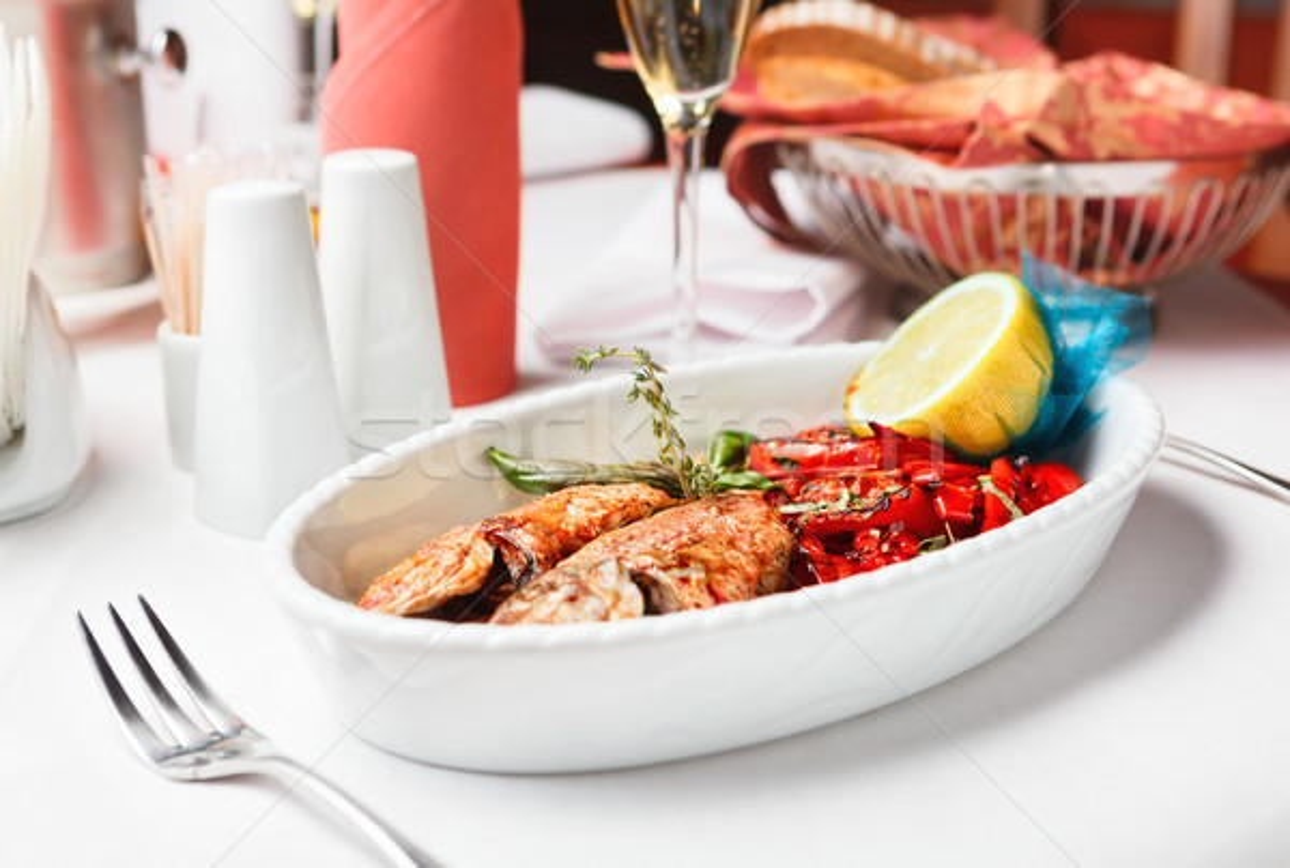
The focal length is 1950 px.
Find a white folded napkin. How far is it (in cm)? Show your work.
Position in the image: (727, 284)
Edge pixels: (525, 301), (865, 280)
Size in pixels = √((865 − 525)² + (301 − 280)²) = 341 px
Actual size ≈ 14.0 cm
Distance from the camera = focal length × actual size / size in pixels = 1950 × 14.0 / 341 = 80.1 cm
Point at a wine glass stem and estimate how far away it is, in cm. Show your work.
Position in the image: (684, 228)
Edge pixels: (684, 359), (686, 117)
Size in pixels = √((686 − 684)² + (359 − 117)²) = 242 px
Actual size ≈ 8.9 cm
Distance from the camera = focal length × actual size / size in pixels = 1950 × 8.9 / 242 = 71.7 cm
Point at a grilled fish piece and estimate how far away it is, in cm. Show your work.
Position in the image: (508, 546)
Edge pixels: (360, 604), (658, 490)
Size in pixels = √((658 − 360)² + (604 − 490)²) = 319 px
Actual size ≈ 8.5 cm
Distance from the camera = focal length × actual size / size in pixels = 1950 × 8.5 / 319 = 52.0 cm
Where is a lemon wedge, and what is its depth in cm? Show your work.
Position in the image: (959, 368)
Edge pixels: (852, 426), (1041, 325)
Size in pixels = √((1041 − 852)² + (426 − 325)²) = 214 px
Actual size ≈ 6.5 cm
Distance from the camera = focal length × actual size / size in pixels = 1950 × 6.5 / 214 = 59.2 cm
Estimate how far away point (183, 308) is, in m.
0.65
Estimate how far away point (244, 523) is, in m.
0.61
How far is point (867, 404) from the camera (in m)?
0.61
